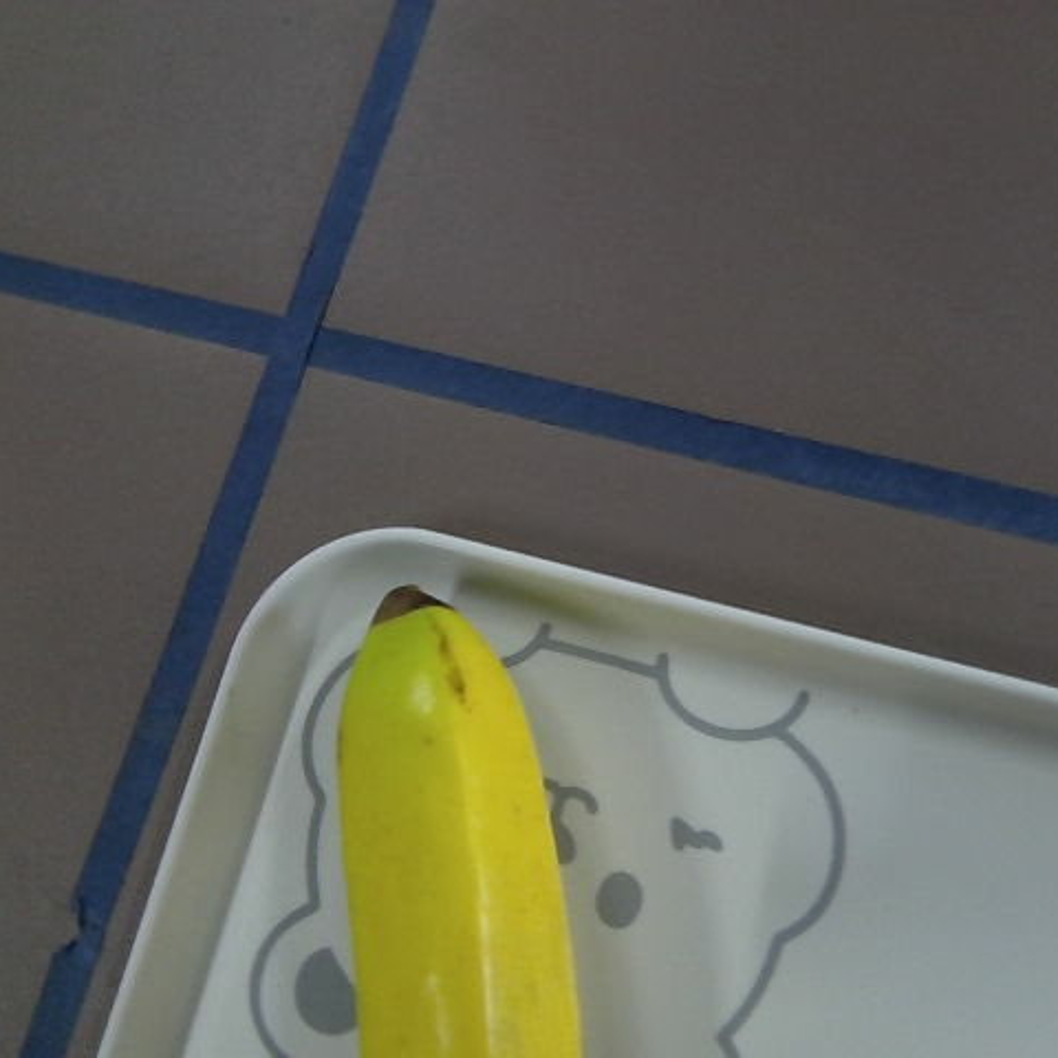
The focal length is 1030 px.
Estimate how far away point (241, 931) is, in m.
0.21
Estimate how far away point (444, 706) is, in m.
0.18
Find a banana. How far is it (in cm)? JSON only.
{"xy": [461, 937], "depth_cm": 16.6}
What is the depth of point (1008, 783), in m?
0.20
